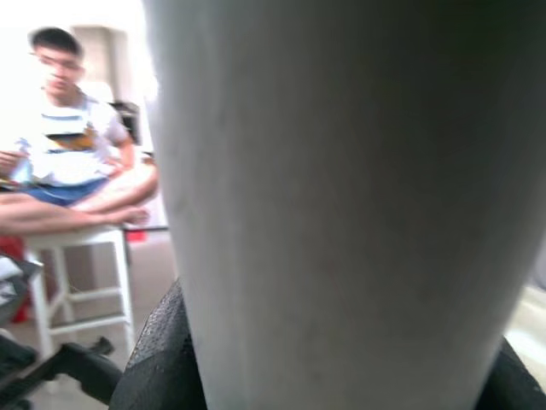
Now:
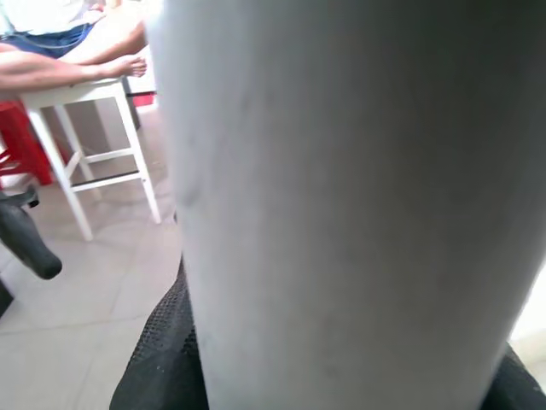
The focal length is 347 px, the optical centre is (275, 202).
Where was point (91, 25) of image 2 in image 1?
[106, 179]
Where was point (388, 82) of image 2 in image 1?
out of view
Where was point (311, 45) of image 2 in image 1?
out of view
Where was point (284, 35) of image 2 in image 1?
out of view
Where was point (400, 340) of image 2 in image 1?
out of view
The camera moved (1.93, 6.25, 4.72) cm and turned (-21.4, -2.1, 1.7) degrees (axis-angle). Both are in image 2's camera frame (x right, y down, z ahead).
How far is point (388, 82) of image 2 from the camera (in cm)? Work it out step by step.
Match in image 1: out of view, so can't triangulate
Estimated depth ≈ 4.2 cm
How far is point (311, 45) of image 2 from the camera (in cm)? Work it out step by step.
Match in image 1: out of view, so can't triangulate
Estimated depth ≈ 4.3 cm
